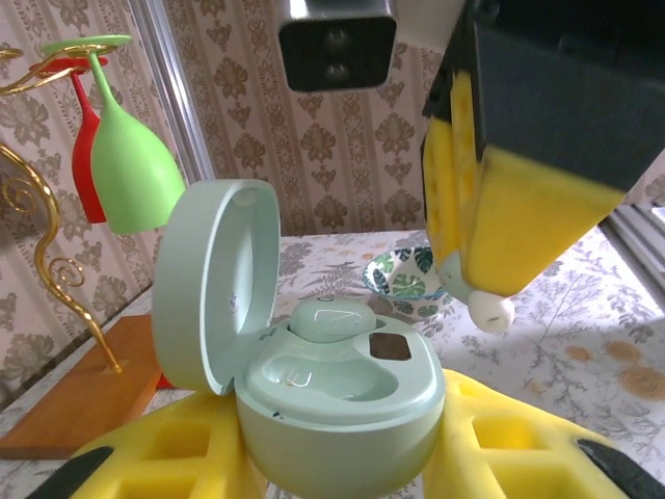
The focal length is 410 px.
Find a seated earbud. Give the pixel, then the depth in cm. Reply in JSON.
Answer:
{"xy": [330, 317], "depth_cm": 9.2}

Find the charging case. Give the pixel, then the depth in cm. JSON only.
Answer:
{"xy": [333, 405], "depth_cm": 6.2}

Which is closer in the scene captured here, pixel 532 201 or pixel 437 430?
pixel 437 430

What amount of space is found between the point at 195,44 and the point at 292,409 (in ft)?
2.63

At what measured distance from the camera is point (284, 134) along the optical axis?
0.75m

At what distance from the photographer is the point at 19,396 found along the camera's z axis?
488 millimetres

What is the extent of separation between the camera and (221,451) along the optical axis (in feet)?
0.20

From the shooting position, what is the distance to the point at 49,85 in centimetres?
54.4

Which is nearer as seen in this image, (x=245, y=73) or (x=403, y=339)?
(x=403, y=339)

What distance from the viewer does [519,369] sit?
383mm

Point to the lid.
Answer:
[213, 281]

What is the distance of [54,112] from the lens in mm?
550

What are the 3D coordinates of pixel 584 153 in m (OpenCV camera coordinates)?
(0.059, -0.023, 0.096)

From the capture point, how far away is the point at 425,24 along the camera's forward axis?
0.14m

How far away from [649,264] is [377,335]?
1.842 ft

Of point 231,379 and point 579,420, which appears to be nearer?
point 231,379

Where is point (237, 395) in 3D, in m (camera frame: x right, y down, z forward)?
(-0.017, 0.025, 0.068)

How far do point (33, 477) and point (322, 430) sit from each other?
1.464ft

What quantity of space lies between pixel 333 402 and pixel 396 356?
22 millimetres

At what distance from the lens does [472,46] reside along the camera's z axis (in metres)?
0.11
